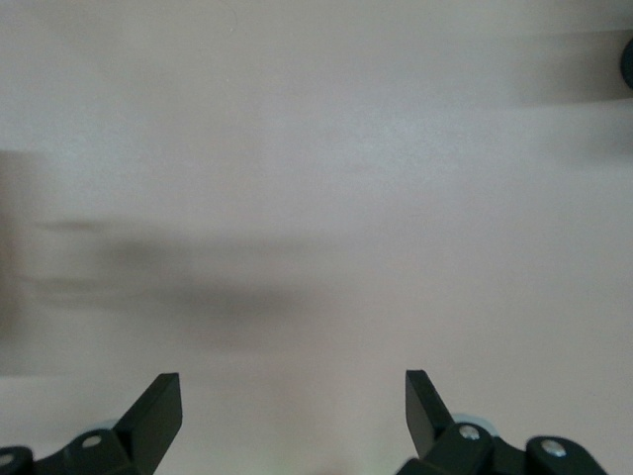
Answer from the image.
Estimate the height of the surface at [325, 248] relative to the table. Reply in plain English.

Relative to the table, the height of the surface at [325, 248] is 0.0 centimeters.

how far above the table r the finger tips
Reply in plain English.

The fingertips are 46.0 centimeters off the table.

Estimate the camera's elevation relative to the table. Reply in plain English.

The camera is 61.3 centimeters above the table.

